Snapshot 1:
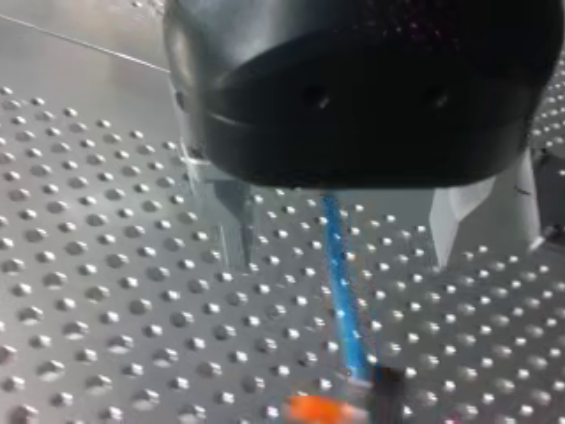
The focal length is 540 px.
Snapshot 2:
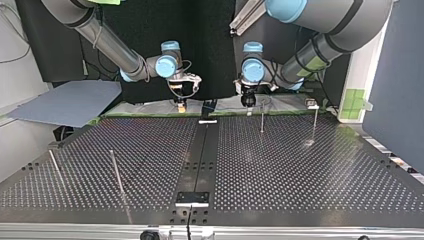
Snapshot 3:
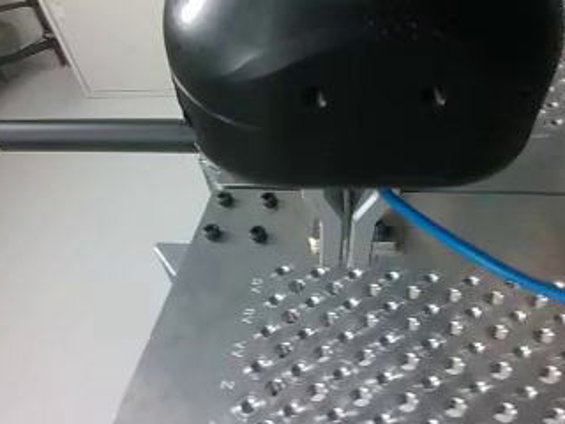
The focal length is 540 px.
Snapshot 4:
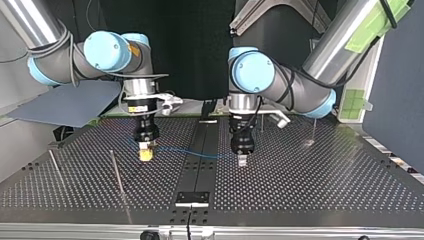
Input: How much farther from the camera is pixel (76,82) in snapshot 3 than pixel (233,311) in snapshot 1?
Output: 170.7 cm
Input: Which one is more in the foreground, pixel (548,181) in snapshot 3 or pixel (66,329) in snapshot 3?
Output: pixel (548,181) in snapshot 3
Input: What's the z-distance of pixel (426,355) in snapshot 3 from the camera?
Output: 24.5 cm
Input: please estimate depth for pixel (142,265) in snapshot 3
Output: 127.7 cm
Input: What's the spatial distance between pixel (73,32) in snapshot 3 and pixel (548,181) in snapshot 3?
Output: 169.5 cm
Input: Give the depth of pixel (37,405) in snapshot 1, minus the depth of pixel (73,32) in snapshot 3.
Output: -149.9 cm
